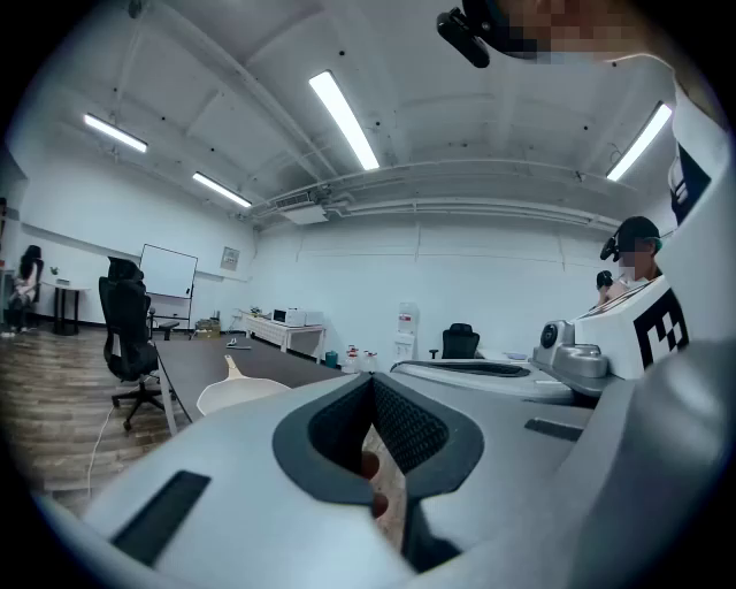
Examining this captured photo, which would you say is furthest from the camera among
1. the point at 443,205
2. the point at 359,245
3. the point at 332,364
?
the point at 359,245

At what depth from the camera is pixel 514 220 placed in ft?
8.200

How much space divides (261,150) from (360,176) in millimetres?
1912

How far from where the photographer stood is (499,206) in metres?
2.188

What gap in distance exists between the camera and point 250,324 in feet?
8.863

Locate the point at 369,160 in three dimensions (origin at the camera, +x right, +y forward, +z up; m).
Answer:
(-0.009, 1.807, 1.560)

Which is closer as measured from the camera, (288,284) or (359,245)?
(359,245)

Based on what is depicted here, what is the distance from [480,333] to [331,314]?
2.631 meters

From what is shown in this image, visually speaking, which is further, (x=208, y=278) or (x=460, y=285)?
(x=208, y=278)

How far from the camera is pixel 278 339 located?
93.69 inches

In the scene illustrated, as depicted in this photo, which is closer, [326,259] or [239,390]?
[239,390]

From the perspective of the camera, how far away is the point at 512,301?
7.579 feet

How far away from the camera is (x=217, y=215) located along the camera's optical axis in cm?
348.2

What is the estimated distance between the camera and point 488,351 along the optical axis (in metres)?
2.108

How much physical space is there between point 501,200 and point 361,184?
242.5 centimetres

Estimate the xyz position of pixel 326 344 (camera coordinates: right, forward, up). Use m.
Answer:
(-0.862, 3.232, -1.061)

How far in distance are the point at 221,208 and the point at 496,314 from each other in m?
6.574

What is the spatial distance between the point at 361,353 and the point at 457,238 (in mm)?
2540

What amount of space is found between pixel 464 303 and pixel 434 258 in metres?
0.909

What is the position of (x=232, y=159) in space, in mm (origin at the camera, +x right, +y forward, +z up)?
(-2669, 2354, 2542)

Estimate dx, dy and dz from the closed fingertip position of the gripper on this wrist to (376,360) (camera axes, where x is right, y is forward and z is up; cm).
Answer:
(9.1, 253.7, -107.3)

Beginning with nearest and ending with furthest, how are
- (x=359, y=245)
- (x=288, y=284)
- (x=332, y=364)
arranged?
(x=332, y=364) → (x=359, y=245) → (x=288, y=284)

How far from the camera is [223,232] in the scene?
3.721 meters

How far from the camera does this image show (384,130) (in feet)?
6.744

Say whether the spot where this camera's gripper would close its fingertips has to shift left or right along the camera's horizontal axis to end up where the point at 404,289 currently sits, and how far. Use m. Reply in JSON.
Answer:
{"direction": "right", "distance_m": 0.572}

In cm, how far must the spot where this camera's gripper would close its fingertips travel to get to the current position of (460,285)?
292.6

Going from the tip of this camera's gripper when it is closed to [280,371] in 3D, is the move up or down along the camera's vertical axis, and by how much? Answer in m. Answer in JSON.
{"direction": "down", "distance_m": 0.412}
